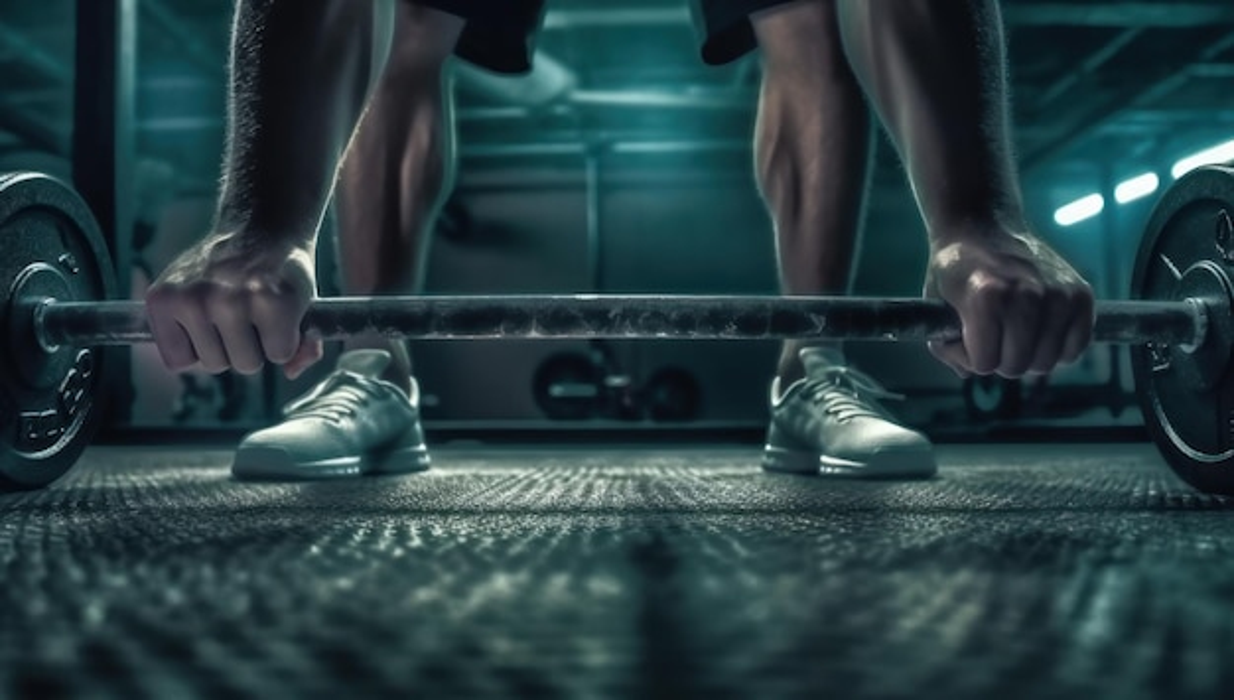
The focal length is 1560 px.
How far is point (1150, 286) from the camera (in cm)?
142.6
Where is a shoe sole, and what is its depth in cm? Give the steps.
Pixel: (326, 468)
Opposite edges: (231, 468), (430, 460)
Size in pixels = sqrt((430 - 231)^2 + (468 - 460)^2) = 199 px
Physical size ≈ 18.6 cm
Distance from the camera = focal length * physical size / size in pixels = 1560 * 18.6 / 199 = 145.8 cm
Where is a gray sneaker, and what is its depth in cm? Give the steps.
Pixel: (340, 428)
Opposite edges: (231, 466), (418, 403)
Size in pixels = sqrt((418 - 231)^2 + (466 - 403)^2) = 197 px
Physical size ≈ 19.4 cm
Distance from the camera = focal length * physical size / size in pixels = 1560 * 19.4 / 197 = 153.6 cm
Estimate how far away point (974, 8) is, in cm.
126.0
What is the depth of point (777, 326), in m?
1.195
